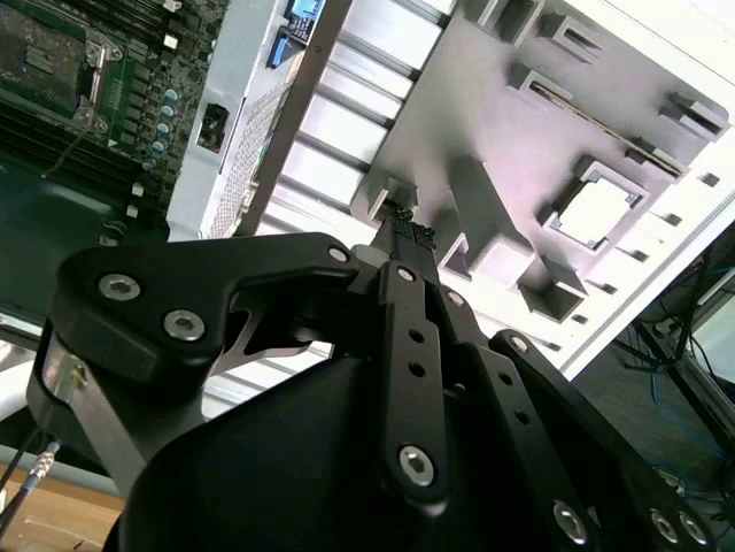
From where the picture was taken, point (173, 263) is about 9 centimetres away.
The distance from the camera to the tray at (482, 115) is 34 centimetres.
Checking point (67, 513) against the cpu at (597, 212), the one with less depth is the cpu at (597, 212).
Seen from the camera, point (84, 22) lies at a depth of 30 centimetres.
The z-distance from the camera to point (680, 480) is 184 centimetres.
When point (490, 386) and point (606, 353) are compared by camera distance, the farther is point (606, 353).
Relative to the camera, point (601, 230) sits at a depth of 37 centimetres.
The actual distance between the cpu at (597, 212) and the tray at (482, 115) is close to 12 centimetres.
